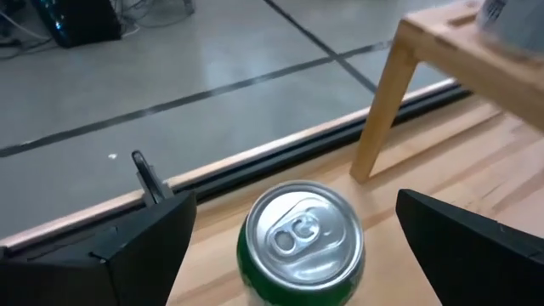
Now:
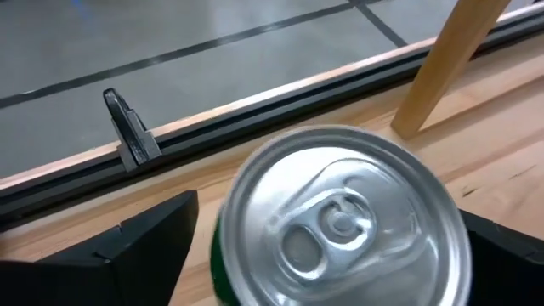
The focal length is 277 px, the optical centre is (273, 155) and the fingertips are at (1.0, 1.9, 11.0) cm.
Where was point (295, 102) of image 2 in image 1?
[280, 155]
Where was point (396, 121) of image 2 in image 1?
[352, 169]
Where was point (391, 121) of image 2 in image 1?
[349, 170]
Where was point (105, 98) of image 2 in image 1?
[134, 157]
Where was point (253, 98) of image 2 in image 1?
[246, 154]
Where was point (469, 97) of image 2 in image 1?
[408, 148]
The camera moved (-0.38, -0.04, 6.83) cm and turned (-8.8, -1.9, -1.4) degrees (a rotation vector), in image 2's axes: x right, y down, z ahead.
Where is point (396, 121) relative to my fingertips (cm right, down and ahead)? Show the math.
Match in image 1: (352, 169)
Lens distortion: small
Without the rotation = (352, 169) rotated by (8.8, 1.9, 1.4) degrees = (362, 128)
Shift in x = 362 - 396 = -34 px
Pixels from centre = 362 - 273 = 89 px
Depth = (focal length * move right - pixels from centre * move ahead) / shift = (277 * (-0.38) - 89 * 6.83) / (-34) = (-105.26 - 607.87) / (-34) = -713.13 / (-34) = 21.0 cm
Right of the camera = (x - centre x) * depth / focal length = (396 - 273) * 21.0 / 277 = 9.3 cm
Down from the camera = (y - centre y) * depth / focal length = (121 - 155) * 21.0 / 277 = -2.6 cm
From the fingertips = (right, down, depth) - fingertips = (9.3, -2.6, 21.0) - (1.0, 1.9, 11.0) = (8.3, -4.5, 10.0) cm
Between the fingers? no
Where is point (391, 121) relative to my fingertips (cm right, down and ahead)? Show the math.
Match in image 1: (349, 170)
Lens distortion: small
Without the rotation = (349, 170) rotated by (8.8, 1.9, 1.4) degrees = (359, 129)
Shift in x = 359 - 391 = -32 px
Pixels from centre = 359 - 273 = 86 px
Depth = (focal length * move right - pixels from centre * move ahead) / shift = (277 * (-0.38) - 86 * 6.83) / (-32) = (-105.26 - 587.38) / (-32) = -692.64 / (-32) = 21.6 cm
Right of the camera = (x - centre x) * depth / focal length = (391 - 273) * 21.6 / 277 = 9.2 cm
Down from the camera = (y - centre y) * depth / focal length = (121 - 155) * 21.6 / 277 = -2.7 cm
From the fingertips = (right, down, depth) - fingertips = (9.2, -2.7, 21.6) - (1.0, 1.9, 11.0) = (8.2, -4.6, 10.6) cm
Between the fingers? no
